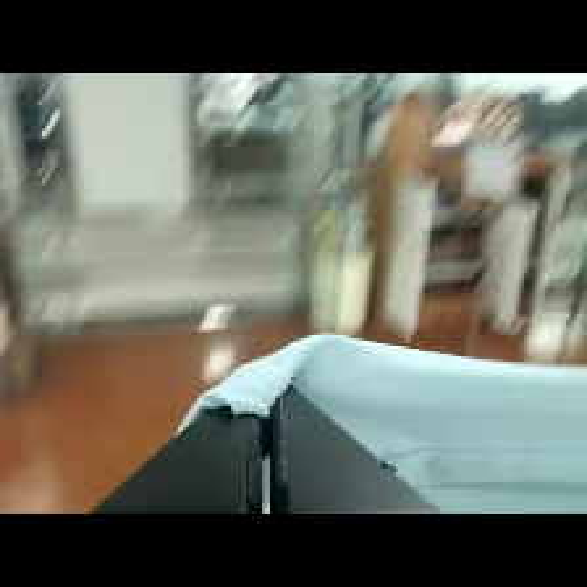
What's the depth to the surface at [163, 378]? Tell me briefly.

The depth is 1.36 m.

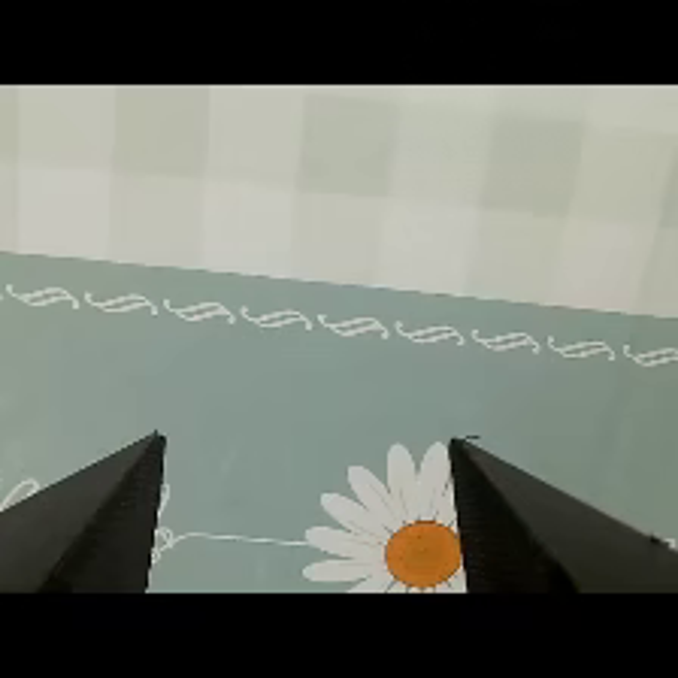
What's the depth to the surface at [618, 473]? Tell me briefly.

The depth is 0.34 m.

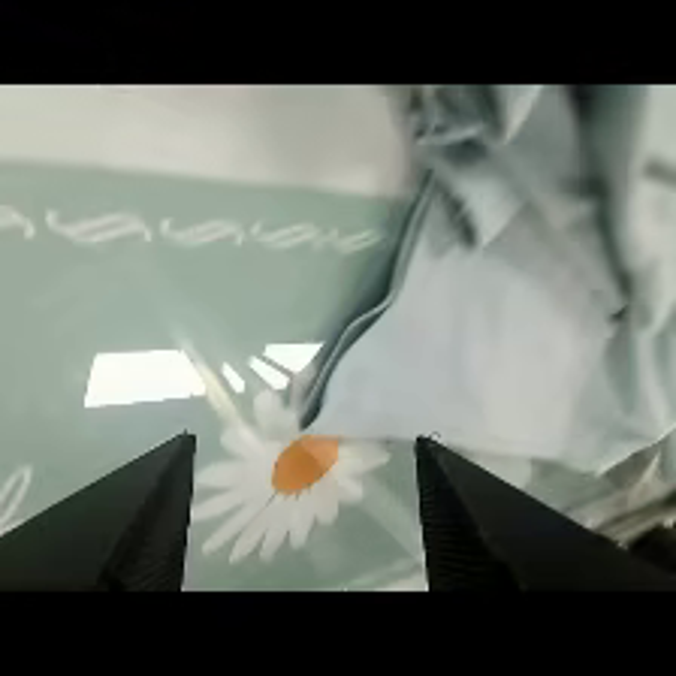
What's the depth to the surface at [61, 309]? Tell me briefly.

The depth is 0.21 m.

